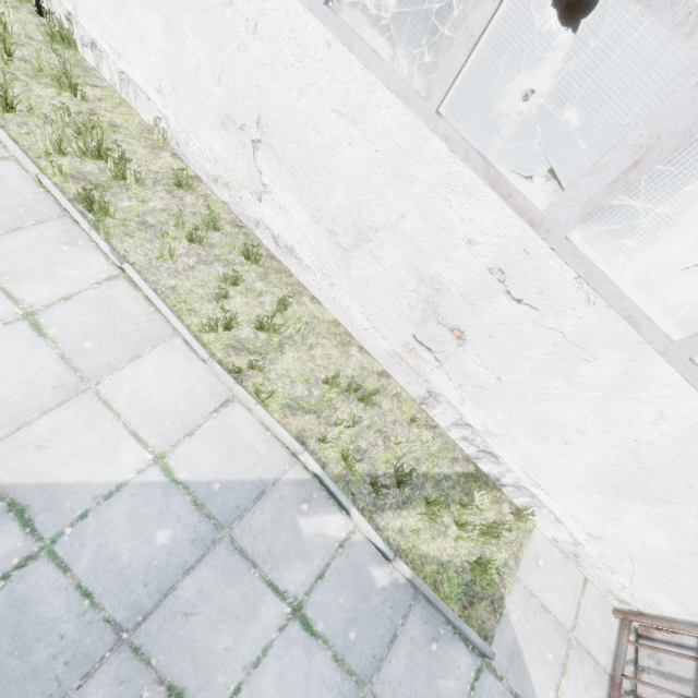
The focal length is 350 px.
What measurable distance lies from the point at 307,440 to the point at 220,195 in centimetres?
375

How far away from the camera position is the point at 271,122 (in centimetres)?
382

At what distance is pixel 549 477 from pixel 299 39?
5258mm

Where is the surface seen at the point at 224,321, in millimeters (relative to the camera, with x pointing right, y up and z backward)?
(-1563, 348, -4367)

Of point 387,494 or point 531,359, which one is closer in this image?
point 531,359

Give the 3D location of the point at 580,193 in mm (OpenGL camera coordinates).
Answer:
(1656, 1111, -2494)

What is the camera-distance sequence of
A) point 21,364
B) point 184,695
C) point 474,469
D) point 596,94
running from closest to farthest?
1. point 184,695
2. point 21,364
3. point 474,469
4. point 596,94

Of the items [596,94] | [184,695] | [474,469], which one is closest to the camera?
[184,695]

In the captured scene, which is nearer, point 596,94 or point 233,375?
point 233,375

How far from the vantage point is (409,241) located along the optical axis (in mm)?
3564

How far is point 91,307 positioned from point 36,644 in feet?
9.81

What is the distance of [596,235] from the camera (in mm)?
9508

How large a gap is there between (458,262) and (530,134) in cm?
666

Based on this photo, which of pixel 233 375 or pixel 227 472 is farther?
pixel 233 375

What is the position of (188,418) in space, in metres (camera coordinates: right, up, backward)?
(-1.71, -0.73, -3.70)

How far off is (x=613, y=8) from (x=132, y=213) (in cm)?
868

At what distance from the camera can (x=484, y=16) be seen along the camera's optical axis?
229 cm

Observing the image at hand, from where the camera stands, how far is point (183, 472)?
11.5 feet

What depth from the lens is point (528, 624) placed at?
4207mm

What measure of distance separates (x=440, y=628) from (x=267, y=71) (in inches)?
240

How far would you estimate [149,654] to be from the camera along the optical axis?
2842mm

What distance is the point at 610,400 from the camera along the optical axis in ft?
10.4

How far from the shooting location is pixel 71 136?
15.3 feet
